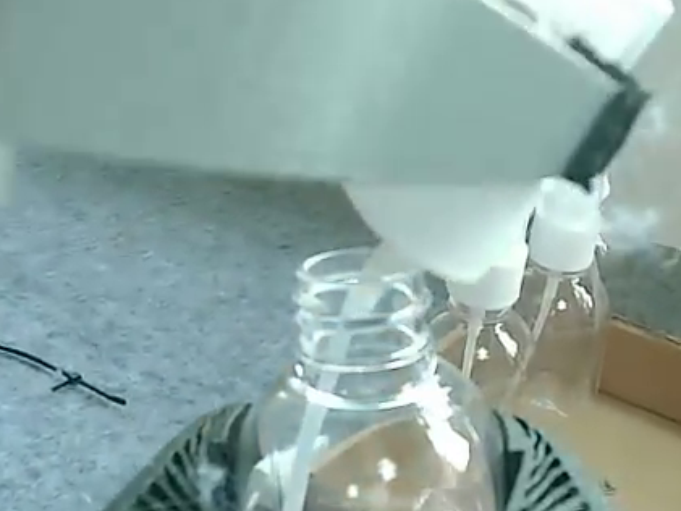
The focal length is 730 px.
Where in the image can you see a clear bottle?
(355,497)

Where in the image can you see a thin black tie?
(70,379)

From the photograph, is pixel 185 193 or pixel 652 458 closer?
pixel 652 458

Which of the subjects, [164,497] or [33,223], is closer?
[164,497]

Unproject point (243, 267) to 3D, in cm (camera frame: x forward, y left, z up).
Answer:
(44.5, 5.8, -0.7)

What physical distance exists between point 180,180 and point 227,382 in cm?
24.6

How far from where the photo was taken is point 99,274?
1.447ft

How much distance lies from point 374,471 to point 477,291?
11.6cm

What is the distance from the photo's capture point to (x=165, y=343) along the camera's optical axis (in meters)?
0.38

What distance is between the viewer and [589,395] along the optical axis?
326 mm

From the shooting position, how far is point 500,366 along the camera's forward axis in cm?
23.2

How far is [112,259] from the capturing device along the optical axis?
0.46 m

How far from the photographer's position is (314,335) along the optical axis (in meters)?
0.10

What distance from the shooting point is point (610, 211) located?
477 mm

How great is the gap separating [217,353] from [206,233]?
5.20 inches

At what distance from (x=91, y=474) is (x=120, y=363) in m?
0.07

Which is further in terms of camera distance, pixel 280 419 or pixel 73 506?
pixel 73 506

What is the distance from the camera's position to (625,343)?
31.8 centimetres

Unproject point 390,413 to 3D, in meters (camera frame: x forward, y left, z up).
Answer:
(0.104, -0.007, -0.023)
